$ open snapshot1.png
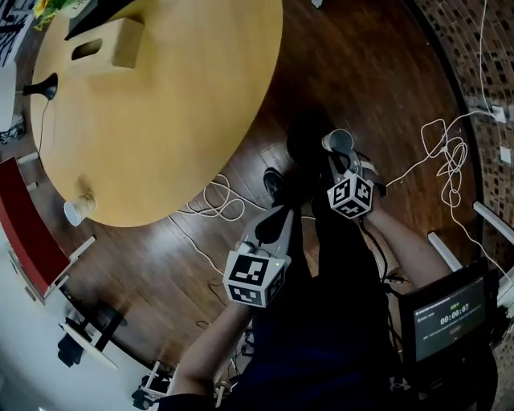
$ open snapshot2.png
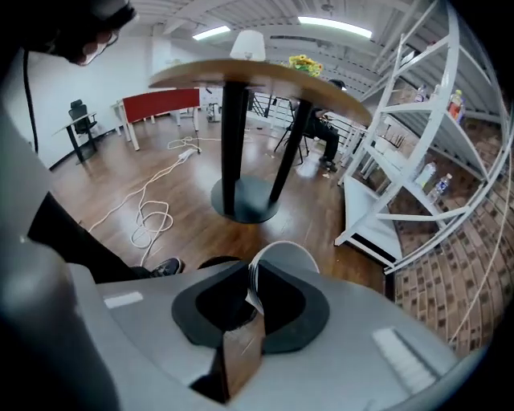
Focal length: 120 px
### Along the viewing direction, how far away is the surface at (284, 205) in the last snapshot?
approx. 91.9 cm

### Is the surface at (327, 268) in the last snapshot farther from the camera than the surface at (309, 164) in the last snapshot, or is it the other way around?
the surface at (309, 164) in the last snapshot

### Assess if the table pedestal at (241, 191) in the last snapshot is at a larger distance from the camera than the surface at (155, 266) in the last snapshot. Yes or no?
yes

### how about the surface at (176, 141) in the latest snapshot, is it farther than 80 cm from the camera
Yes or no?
yes

